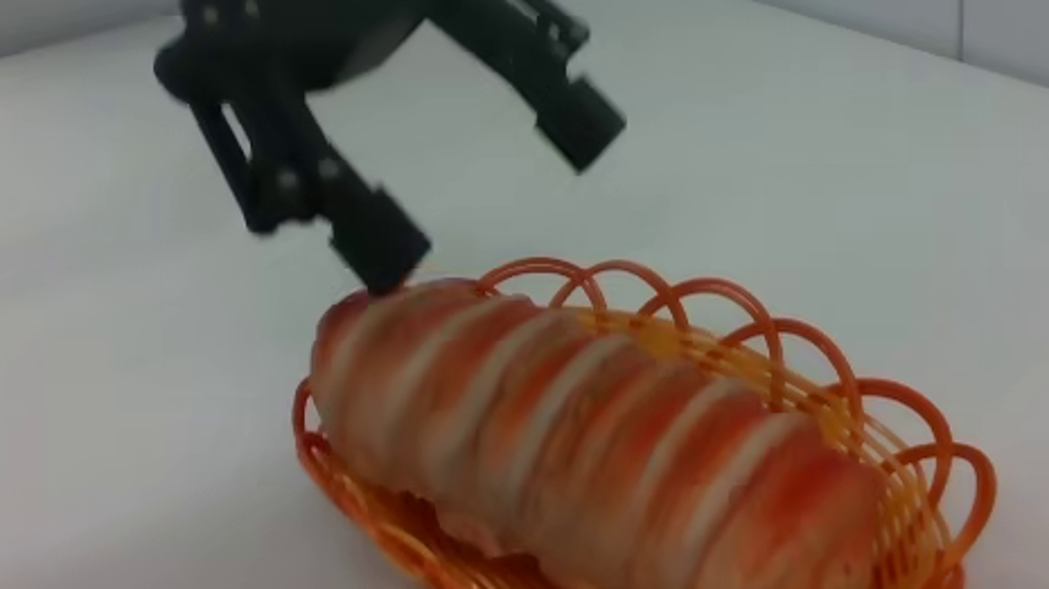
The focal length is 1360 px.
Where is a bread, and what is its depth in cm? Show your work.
Location: (598, 456)
Endpoints: (317, 334), (869, 582)
Size in the image = √((869 − 317)² + (582 − 334)²) = 605 px
Physical size ≈ 13.9 cm
Depth = focal length × physical size ÷ size in the image = 1360 × 13.9 ÷ 605 = 31.2 cm
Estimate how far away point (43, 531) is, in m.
0.388
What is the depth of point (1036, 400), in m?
0.386
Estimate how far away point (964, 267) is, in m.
0.460
